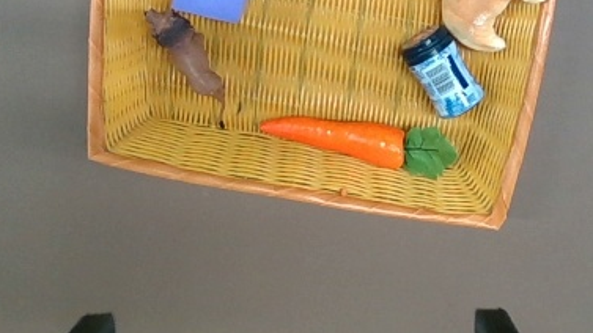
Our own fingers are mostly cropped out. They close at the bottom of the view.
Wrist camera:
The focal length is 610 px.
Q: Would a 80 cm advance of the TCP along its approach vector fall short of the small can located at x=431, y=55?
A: No
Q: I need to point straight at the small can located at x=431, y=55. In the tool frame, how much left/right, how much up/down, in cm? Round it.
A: Right 10 cm, up 5 cm
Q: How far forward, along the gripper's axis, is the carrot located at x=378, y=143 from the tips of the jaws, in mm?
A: ~409 mm
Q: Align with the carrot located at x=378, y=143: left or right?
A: Right
